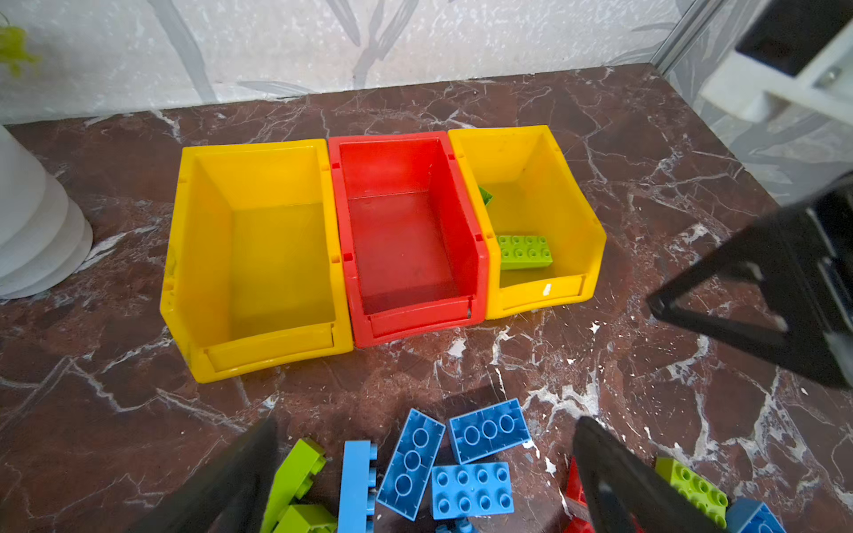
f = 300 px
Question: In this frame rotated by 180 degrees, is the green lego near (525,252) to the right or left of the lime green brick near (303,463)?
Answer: Left

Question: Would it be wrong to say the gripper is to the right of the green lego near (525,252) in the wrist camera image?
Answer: Yes

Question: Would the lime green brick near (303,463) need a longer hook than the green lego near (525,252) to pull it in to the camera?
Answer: No

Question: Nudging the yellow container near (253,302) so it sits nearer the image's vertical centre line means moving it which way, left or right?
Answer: Right

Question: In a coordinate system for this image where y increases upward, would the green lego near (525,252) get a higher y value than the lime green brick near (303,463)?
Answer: Yes

